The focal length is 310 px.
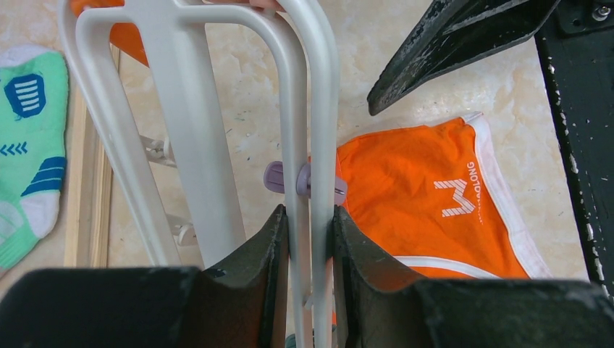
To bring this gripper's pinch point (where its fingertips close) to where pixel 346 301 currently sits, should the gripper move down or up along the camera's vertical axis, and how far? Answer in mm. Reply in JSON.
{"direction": "down", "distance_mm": 18}

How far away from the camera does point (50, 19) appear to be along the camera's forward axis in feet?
1.247

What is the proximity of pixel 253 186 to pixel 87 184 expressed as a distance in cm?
16.9

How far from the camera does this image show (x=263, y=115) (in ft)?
1.097

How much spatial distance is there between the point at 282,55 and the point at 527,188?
0.297 m

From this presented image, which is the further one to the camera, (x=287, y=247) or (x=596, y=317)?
(x=287, y=247)

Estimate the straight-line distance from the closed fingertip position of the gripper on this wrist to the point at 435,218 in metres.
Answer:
0.184

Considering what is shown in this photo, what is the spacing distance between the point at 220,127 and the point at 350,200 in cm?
19.6

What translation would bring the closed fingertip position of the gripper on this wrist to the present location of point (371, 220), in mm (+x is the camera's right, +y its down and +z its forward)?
(56, 25, 151)

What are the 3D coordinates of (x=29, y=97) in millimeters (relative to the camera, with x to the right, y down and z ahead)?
(-329, -88, 360)

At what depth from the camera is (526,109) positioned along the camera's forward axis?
30.4 centimetres

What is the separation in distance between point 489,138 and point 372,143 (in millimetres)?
108

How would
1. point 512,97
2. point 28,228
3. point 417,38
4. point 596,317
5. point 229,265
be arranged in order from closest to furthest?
1. point 596,317
2. point 229,265
3. point 417,38
4. point 512,97
5. point 28,228

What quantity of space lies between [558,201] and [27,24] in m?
0.628

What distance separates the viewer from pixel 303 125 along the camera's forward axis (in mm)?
114

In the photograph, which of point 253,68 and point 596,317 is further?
point 253,68

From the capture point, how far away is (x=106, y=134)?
5.76 inches

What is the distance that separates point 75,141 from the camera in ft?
1.019

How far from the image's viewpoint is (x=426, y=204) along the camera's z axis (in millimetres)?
294

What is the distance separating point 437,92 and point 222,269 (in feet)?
0.987

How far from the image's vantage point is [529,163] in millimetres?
298

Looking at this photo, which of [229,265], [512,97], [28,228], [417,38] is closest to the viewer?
[229,265]

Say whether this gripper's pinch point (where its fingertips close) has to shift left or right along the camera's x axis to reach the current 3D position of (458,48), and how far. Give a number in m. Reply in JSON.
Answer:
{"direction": "right", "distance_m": 0.058}

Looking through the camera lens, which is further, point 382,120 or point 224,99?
point 224,99

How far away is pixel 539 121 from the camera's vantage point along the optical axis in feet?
0.988

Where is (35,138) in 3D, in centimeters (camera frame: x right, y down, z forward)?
(-31.5, -4.1, 35.3)

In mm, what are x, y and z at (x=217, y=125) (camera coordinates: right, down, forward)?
(-40, -20, 131)
